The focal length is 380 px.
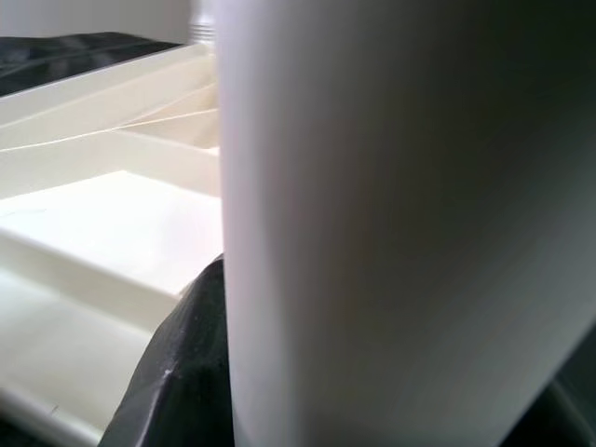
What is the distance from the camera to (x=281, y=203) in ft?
0.177

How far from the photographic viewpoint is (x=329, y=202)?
0.169 ft

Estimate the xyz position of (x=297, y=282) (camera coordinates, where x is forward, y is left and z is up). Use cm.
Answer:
(5.7, 0.0, -1.0)

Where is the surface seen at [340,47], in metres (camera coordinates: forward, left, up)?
(0.044, -0.005, 0.020)

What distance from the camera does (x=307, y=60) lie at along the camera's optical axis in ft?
0.149

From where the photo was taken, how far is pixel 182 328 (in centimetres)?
6.2

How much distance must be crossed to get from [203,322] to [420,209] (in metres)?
0.040

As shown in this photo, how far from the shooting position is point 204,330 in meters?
0.063

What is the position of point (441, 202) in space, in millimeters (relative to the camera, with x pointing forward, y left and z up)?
(48, -18, 2)

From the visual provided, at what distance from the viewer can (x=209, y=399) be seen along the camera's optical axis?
58mm

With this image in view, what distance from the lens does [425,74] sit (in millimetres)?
43

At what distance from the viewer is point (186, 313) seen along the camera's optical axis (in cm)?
6.4

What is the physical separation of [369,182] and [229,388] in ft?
0.134

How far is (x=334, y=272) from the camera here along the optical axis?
55 millimetres

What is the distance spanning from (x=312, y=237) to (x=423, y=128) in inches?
0.81

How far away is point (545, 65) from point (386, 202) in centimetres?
2.3
